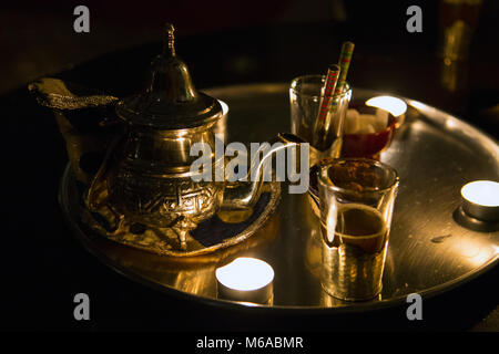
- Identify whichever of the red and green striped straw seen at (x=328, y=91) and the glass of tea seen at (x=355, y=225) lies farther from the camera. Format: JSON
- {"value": "red and green striped straw"}
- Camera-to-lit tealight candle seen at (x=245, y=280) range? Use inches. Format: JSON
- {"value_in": 22.6}
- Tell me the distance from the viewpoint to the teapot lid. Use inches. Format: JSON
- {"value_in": 22.4}
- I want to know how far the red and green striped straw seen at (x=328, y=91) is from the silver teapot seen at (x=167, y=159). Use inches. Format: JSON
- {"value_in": 6.3}
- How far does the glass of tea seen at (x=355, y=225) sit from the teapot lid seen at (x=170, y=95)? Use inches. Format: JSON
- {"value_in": 5.9}
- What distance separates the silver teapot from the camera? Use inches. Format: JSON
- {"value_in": 22.8}
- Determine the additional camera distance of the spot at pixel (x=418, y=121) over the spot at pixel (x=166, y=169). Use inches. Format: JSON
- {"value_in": 10.0}
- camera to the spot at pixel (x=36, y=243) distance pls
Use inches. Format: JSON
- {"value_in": 26.5}
